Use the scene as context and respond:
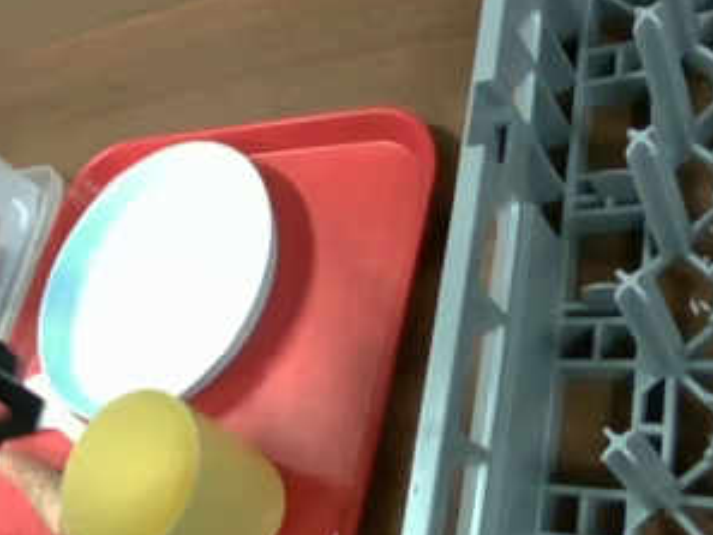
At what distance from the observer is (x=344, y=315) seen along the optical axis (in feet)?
1.335

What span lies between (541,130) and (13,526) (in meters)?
0.380

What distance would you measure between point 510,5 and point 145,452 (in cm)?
24.4

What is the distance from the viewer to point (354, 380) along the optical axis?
386 millimetres

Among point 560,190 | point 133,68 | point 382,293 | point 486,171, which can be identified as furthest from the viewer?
point 133,68

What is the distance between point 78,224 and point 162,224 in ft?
0.204

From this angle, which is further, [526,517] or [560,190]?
[560,190]

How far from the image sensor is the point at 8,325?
544mm

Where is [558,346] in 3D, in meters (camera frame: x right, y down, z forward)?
(0.085, 0.034, 0.326)

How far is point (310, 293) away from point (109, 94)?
0.301 metres

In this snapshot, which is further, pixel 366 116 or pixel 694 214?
pixel 366 116

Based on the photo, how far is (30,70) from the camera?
2.324 ft

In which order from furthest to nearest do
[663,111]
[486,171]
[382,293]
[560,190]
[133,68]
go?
1. [133,68]
2. [382,293]
3. [560,190]
4. [663,111]
5. [486,171]

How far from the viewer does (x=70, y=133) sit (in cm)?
62.6

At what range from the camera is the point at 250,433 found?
40.3 cm

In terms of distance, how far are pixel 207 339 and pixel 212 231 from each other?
0.074 m

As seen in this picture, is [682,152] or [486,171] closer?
[486,171]

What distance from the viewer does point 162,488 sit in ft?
1.123

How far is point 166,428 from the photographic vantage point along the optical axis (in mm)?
336

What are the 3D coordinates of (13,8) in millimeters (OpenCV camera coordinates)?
(-293, -220, 676)

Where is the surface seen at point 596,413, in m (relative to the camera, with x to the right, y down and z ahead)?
(0.099, 0.061, 0.319)

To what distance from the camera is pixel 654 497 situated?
258mm

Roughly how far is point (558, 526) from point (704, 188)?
6.23 inches
